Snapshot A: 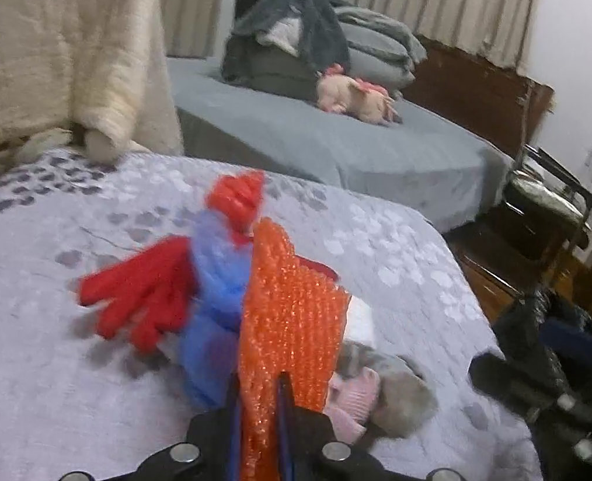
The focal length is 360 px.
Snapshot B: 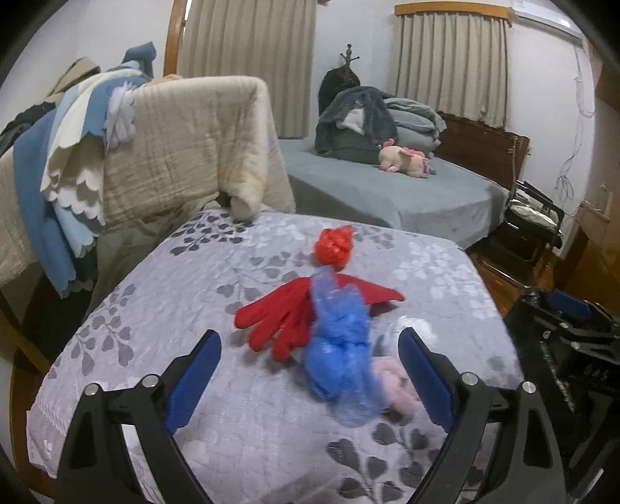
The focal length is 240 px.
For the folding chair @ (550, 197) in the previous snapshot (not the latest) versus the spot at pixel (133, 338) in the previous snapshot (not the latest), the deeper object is the folding chair @ (550, 197) in the previous snapshot (not the latest).
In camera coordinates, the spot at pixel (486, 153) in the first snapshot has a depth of 1680 millimeters.
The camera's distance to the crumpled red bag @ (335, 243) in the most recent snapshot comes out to 330 millimeters.
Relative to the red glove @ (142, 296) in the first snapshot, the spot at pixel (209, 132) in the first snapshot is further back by 718 millimeters.
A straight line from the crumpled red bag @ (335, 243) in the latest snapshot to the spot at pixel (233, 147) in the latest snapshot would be 318 millimeters long.
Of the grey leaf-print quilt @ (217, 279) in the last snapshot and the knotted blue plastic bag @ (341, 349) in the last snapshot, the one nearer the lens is the knotted blue plastic bag.
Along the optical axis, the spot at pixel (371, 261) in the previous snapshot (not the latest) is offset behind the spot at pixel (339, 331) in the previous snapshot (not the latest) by 200 millimeters.
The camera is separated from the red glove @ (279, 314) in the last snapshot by 204 millimeters.
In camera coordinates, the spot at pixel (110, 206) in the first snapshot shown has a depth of 328 millimeters.
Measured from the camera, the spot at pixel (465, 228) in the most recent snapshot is 1065 millimeters away.
